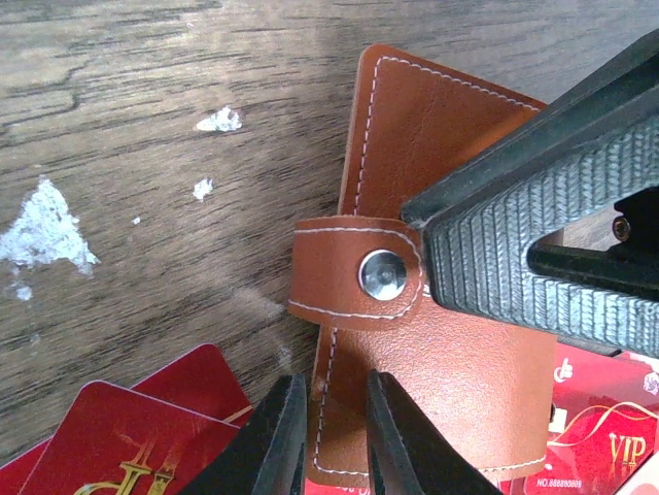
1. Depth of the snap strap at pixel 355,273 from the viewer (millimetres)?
77 mm
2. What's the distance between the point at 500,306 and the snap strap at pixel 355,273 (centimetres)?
2.6 cm
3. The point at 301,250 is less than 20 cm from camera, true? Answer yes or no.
yes
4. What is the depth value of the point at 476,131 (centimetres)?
10.2 cm
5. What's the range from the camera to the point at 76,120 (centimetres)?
7.9 cm
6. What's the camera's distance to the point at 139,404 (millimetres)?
83 mm
